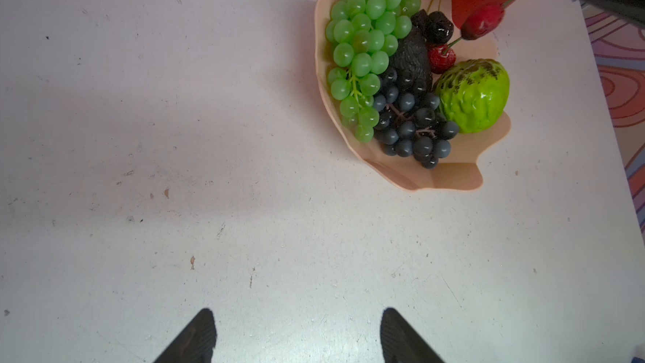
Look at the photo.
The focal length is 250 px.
The TCP must translate sideways to align with the bowl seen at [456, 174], by 7.1 inches to the right.
Counting only the direction the gripper points, the bowl is ahead of the jaw tips by 7.2 inches.
